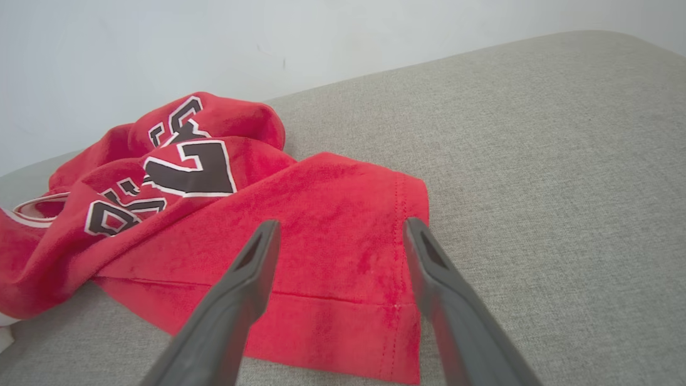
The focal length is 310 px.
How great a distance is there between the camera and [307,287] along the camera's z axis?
0.168 meters

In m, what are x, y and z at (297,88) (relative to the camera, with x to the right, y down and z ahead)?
(-0.084, -0.196, 0.603)

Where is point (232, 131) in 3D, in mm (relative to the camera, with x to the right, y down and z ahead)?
(-79, -44, 230)

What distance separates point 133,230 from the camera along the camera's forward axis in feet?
0.593

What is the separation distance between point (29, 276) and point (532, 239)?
296 millimetres

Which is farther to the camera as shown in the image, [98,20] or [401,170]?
[98,20]

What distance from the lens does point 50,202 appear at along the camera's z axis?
0.879ft

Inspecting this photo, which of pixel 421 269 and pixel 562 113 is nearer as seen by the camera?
pixel 421 269

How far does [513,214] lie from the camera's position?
0.180 m

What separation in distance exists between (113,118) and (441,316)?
781 millimetres

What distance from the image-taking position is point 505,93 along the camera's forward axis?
28.2cm

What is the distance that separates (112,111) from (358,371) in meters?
0.734

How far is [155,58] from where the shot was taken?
58.0 centimetres

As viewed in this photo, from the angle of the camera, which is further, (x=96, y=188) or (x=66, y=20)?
(x=66, y=20)

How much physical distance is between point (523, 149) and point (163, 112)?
11.11 inches

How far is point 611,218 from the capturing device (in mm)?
164

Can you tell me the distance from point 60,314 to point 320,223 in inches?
7.93

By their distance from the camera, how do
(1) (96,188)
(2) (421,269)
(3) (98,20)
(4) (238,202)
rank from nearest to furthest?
(2) (421,269) < (4) (238,202) < (1) (96,188) < (3) (98,20)

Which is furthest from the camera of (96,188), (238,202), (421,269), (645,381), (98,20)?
(98,20)

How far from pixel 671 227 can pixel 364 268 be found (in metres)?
0.167

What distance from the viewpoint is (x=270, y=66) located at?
58.3cm

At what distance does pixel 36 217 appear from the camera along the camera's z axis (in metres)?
0.257

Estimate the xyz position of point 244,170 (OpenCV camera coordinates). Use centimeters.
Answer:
(-6.5, -1.4, 20.6)
